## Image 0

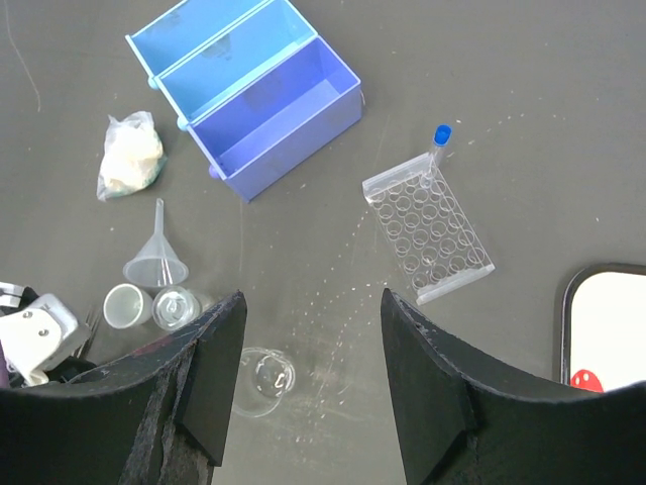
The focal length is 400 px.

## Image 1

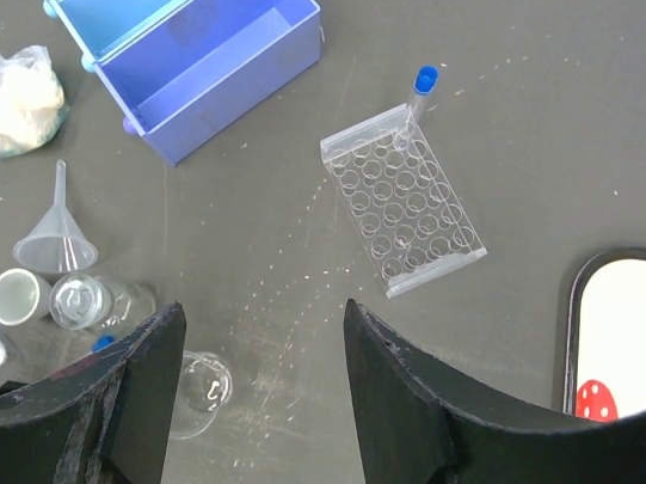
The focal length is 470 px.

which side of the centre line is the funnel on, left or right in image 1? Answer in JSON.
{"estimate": "left"}
